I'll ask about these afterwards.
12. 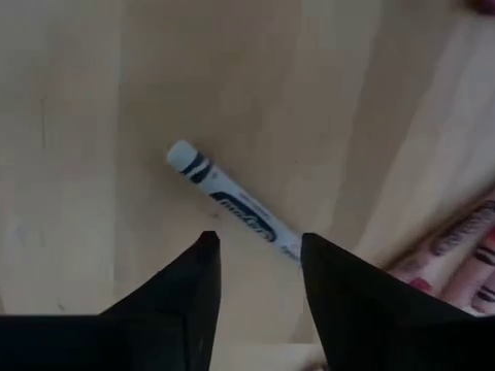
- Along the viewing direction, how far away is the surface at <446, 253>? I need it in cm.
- 13.8 cm.
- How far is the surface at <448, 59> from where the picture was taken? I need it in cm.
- 10.4 cm.
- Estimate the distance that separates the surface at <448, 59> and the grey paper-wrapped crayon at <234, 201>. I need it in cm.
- 7.9 cm.
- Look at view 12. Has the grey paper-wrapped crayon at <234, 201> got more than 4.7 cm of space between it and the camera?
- Yes.
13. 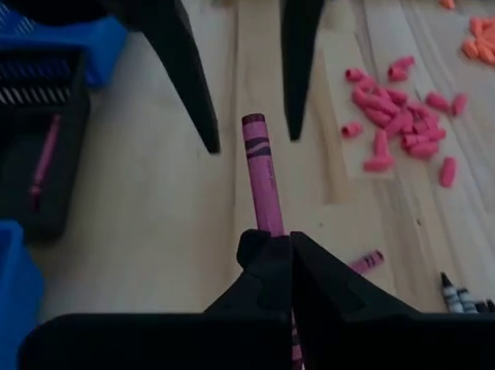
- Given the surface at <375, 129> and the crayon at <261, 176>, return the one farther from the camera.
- The surface at <375, 129>.
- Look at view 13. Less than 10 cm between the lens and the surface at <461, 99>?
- No.
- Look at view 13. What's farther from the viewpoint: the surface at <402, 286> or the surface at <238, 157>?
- The surface at <238, 157>.
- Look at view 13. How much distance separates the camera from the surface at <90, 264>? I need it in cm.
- 23.1 cm.
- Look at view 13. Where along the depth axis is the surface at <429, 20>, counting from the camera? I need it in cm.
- 40.8 cm.
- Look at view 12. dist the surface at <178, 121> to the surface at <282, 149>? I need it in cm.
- 3.4 cm.
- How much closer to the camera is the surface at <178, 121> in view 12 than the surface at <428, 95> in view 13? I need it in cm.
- 22.7 cm.
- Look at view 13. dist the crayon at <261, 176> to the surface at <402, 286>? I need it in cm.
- 17.3 cm.
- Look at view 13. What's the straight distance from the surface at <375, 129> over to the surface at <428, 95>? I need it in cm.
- 7.5 cm.
